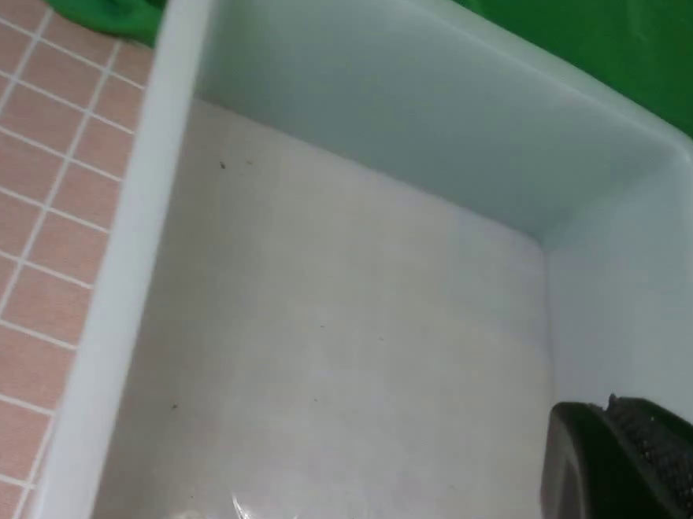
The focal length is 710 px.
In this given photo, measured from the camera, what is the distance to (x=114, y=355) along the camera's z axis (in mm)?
266

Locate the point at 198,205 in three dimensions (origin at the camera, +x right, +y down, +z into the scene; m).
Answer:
(-0.099, -0.036, 0.475)

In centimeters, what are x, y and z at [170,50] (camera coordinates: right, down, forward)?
(-8.2, -9.8, 33.4)

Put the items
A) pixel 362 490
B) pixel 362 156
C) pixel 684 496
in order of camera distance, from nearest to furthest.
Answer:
pixel 684 496 < pixel 362 490 < pixel 362 156

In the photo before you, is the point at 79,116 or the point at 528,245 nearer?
the point at 79,116

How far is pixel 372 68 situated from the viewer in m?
0.483

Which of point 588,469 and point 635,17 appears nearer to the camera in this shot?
point 588,469

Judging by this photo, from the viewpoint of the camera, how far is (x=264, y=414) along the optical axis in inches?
17.34

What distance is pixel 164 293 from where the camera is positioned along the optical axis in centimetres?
43.8

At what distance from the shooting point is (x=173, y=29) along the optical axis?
0.341 metres

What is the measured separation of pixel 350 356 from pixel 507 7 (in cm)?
26.3

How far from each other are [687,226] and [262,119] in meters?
0.314

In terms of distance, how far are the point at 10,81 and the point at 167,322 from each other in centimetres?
17.9

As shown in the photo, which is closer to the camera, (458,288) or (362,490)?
(362,490)

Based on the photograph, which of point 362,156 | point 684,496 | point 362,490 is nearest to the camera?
point 684,496

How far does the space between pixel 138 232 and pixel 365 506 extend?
0.822ft

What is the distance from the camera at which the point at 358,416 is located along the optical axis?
473 millimetres

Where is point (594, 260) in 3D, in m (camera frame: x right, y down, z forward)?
(0.198, 0.001, 0.574)

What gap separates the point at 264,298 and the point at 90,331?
0.210 meters

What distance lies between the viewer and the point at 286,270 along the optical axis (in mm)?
489

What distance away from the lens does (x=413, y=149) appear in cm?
54.6

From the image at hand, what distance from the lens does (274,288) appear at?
47.9 cm

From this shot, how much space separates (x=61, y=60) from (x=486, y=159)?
12.13 inches
